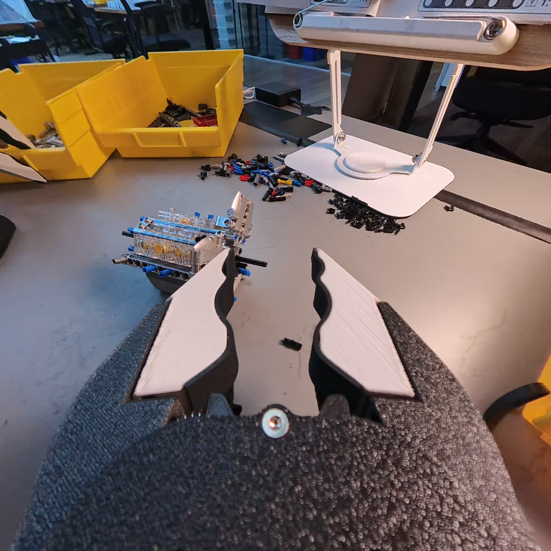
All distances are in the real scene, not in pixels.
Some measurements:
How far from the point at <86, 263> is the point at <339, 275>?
Roughly 0.289m
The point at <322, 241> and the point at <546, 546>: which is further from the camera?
The point at <322, 241>
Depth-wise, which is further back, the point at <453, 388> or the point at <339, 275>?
The point at <339, 275>
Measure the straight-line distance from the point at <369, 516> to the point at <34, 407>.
Roughly 0.242m
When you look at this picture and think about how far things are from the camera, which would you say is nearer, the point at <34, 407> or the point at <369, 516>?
The point at <369, 516>
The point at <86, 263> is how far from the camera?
Roughly 0.262m
